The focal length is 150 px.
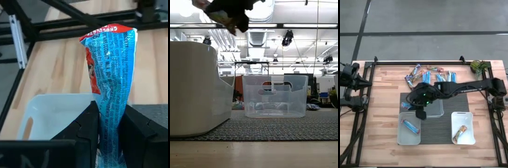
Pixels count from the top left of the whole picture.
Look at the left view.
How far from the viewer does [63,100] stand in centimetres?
30.7

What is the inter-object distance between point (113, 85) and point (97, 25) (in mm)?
389

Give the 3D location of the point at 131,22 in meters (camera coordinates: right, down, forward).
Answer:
(0.136, -0.175, 0.418)

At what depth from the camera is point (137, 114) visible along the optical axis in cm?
8.1

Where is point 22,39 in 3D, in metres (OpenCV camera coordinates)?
(-0.184, -0.134, 0.471)

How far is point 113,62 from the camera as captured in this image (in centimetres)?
8.1

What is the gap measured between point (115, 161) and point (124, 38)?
0.232ft

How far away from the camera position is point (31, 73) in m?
0.456

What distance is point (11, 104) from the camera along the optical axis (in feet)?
1.377

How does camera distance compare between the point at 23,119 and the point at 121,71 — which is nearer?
the point at 121,71

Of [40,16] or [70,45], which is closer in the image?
[70,45]

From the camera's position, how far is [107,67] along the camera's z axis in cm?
8.2

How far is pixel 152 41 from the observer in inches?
15.24

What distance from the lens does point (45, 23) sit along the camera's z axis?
52.2cm

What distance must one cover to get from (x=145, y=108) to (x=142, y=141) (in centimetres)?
26.8

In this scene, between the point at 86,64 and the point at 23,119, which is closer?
the point at 23,119

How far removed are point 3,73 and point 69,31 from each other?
62.21 inches
